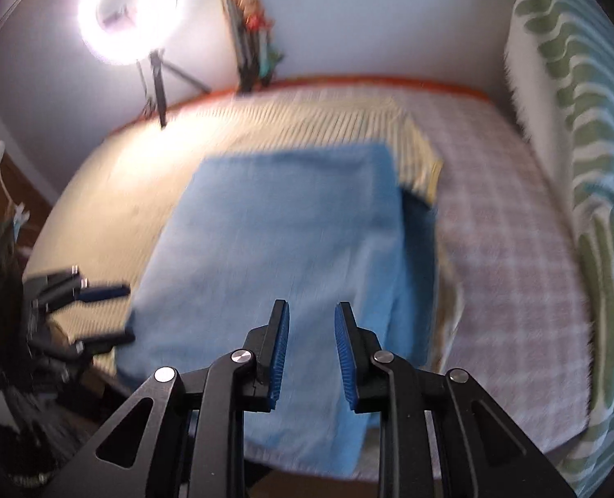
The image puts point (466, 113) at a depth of 0.333 m.
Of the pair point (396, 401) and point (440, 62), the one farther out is point (440, 62).
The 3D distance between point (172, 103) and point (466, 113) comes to 0.729 m.
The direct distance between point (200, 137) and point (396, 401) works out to 0.471 m.
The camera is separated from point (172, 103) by 0.559 m.
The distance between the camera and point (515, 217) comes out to 0.223 m.
